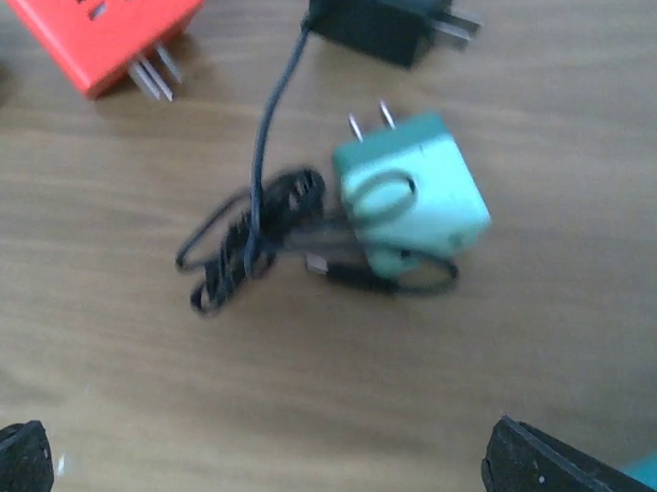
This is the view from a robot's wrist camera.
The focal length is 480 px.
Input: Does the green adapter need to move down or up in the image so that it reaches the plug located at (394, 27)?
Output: Up
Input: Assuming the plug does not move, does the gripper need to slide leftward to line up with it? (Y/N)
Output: N
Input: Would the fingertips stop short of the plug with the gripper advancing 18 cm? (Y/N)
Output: N
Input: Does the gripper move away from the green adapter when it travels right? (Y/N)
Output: N
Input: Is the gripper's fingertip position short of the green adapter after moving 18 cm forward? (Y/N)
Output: N
